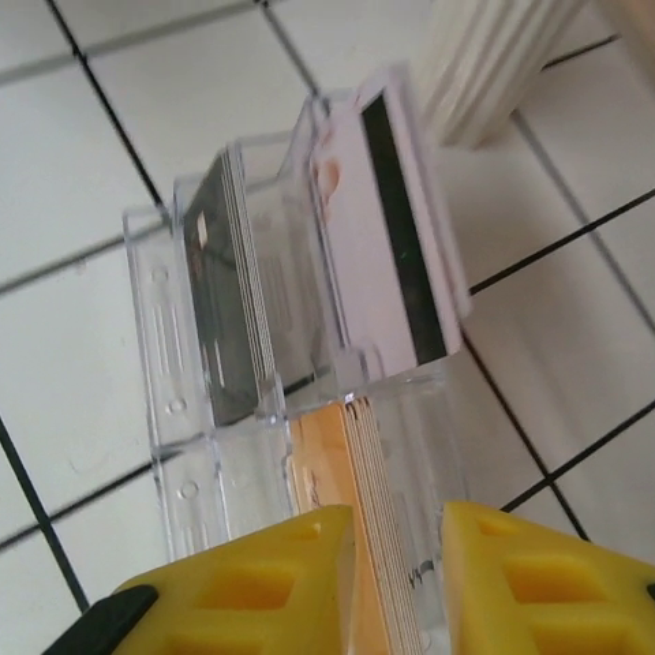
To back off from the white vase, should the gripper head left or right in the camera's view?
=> Left.
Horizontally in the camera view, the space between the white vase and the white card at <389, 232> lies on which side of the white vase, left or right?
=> Left.
